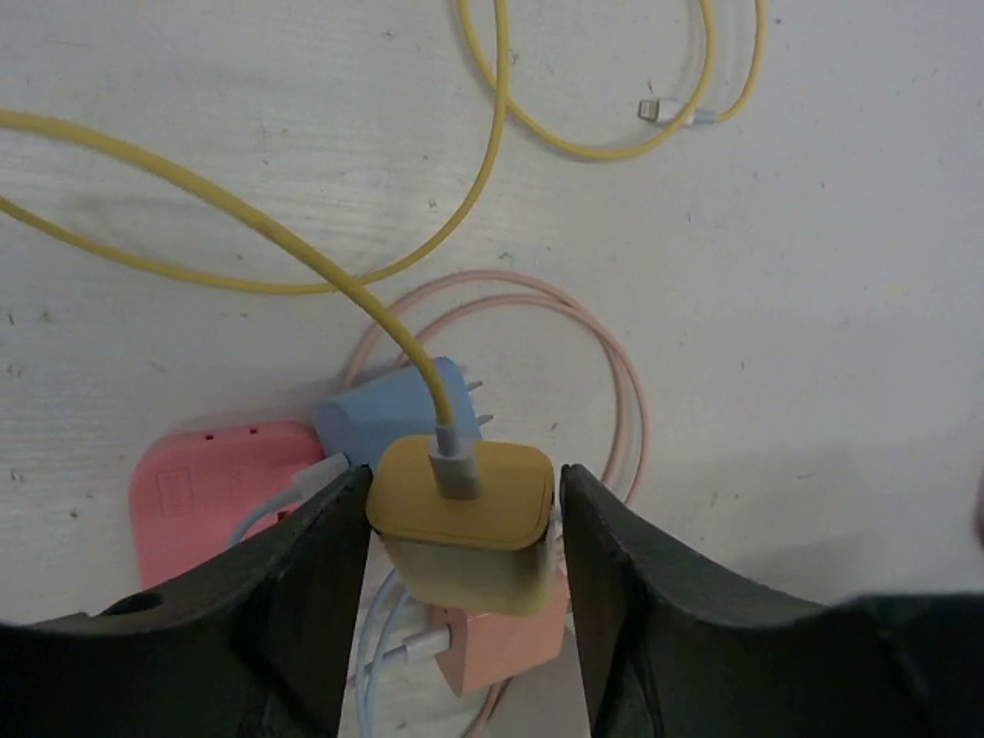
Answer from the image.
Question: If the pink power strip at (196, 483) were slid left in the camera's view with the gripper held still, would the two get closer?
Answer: no

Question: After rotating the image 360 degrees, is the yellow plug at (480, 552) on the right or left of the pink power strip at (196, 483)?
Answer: right

